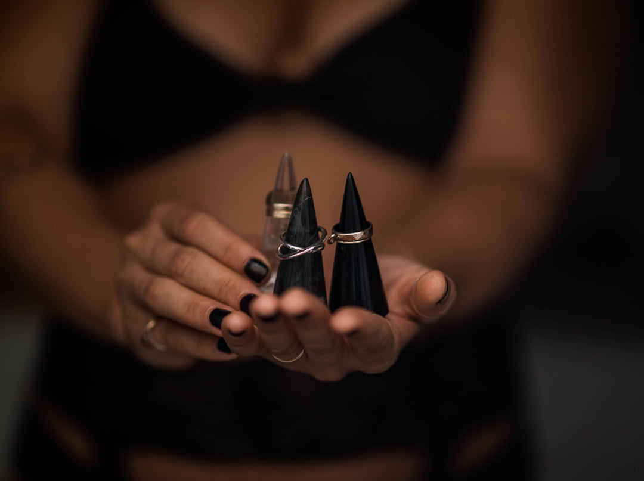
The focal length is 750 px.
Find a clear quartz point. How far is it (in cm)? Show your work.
Location: (278, 215)
Opposite edges: (265, 291), (288, 152)
Span in the image = √((288 − 265)² + (291 − 152)²) = 141 px
True span ≈ 7.1 cm
Depth = focal length × true span ÷ span in the image = 750 × 7.1 ÷ 141 = 37.8 cm
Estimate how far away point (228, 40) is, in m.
0.55
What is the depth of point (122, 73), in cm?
53.8
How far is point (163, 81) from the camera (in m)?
0.54
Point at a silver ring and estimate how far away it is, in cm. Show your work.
Location: (299, 249)
Opposite edges: (276, 253), (326, 238)
Span in the image = √((326 − 276)² + (253 − 238)²) = 52 px
True span ≈ 2.3 cm
Depth = focal length × true span ÷ span in the image = 750 × 2.3 ÷ 52 = 33.2 cm
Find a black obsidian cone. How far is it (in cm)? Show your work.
Location: (355, 262)
Opposite edges: (349, 173), (361, 306)
Span in the image = √((361 − 349)² + (306 − 173)²) = 134 px
True span ≈ 6.1 cm
Depth = focal length × true span ÷ span in the image = 750 × 6.1 ÷ 134 = 34.1 cm
